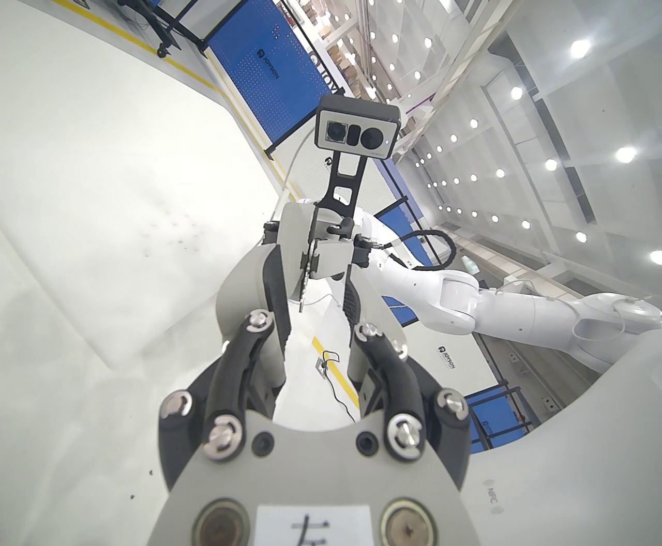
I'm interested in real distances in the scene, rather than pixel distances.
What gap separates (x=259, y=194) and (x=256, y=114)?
120.68 inches

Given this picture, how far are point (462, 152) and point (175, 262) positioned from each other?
8.44 m

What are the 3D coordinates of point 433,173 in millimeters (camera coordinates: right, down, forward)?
(3352, -2988, 7277)

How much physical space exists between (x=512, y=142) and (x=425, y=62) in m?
2.88

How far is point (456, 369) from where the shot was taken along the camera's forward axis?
328.1cm

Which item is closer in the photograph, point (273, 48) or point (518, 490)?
point (518, 490)

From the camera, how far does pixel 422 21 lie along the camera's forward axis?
497.7 centimetres

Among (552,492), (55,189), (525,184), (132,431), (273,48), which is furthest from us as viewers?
(525,184)

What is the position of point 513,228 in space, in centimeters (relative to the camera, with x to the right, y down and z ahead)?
(531.7, -125.6, 664.6)

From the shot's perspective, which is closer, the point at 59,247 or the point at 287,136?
the point at 59,247

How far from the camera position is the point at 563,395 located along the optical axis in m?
4.45

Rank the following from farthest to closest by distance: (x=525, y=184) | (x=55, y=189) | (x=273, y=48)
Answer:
(x=525, y=184) → (x=273, y=48) → (x=55, y=189)

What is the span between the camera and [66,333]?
0.548 feet

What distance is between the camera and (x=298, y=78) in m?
2.77

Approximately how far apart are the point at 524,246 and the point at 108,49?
28.521 ft

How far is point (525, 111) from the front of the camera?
4541 mm

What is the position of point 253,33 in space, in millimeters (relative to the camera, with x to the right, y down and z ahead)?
(-787, -2770, 2681)

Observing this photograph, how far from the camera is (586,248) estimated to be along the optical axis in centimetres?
498.1

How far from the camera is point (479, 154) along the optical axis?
20.626ft

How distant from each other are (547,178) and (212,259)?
7.13 m

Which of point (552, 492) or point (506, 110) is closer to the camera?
point (552, 492)

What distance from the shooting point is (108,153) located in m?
0.26

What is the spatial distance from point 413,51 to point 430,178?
10.585 ft
